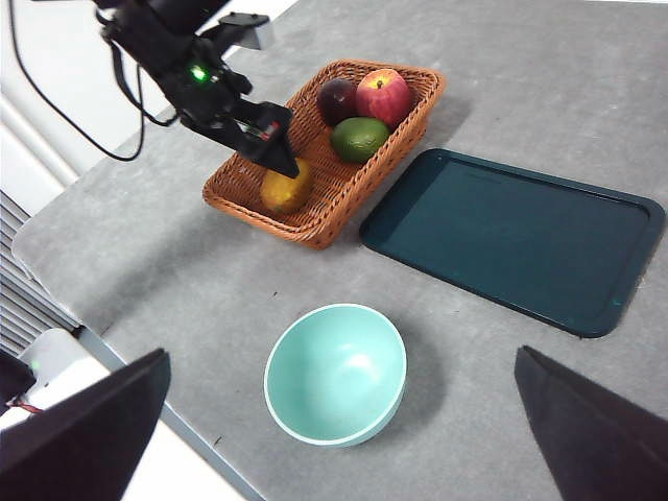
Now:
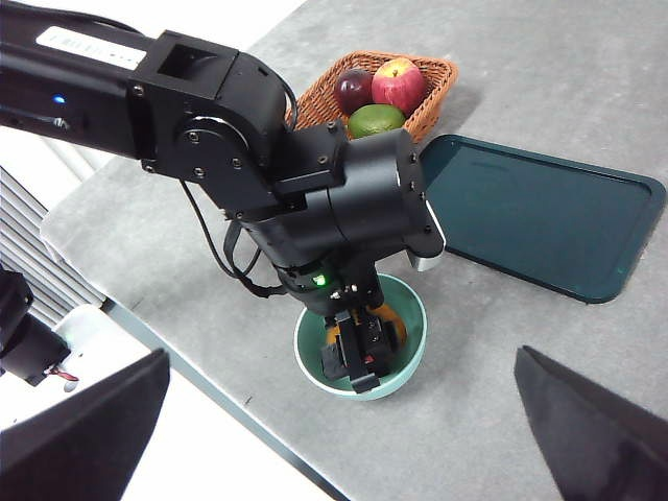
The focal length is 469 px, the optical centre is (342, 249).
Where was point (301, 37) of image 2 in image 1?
[286, 42]
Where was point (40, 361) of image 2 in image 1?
[3, 391]
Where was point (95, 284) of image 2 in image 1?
[64, 307]
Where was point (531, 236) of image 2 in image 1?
[522, 261]
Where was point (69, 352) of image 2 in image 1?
[34, 381]
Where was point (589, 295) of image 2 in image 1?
[582, 329]
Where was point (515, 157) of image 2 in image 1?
[505, 174]
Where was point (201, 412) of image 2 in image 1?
[168, 452]
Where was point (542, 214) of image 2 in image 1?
[533, 237]
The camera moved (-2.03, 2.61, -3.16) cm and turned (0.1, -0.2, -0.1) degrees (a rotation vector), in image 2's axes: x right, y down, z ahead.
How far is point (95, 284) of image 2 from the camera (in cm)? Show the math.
Same point in image 1: (64, 307)
Lens distortion: small
With the camera's turn undone = (64, 307) rotated by (-0.1, 0.2, 0.1) degrees = (66, 307)
Parallax in x = 66 - 95 = -29 px
Pixels from centre = 66 - 342 = -276 px
Depth = (focal length · move right - pixels from centre · move ahead) / parallax = (469 · (-2.03) - (-276) · (-3.16)) / (-29) = (-952.07 - 872.16) / (-29) = -1824.23 / (-29) = 62.9 cm
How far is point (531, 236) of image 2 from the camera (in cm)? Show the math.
Same point in image 1: (522, 261)
Lens distortion: small
With the camera's turn undone = (522, 261) rotated by (-0.1, 0.2, 0.1) degrees = (524, 262)
Parallax in y = 262 - 236 = 26 px
Pixels from centre = 262 - 249 = 13 px
Depth = (focal length · move down - pixels from centre · move ahead) / parallax = (469 · 2.61 - 13 · (-3.16)) / 26 = (1224.09 - (-41.08)) / 26 = 1265.17 / 26 = 48.7 cm
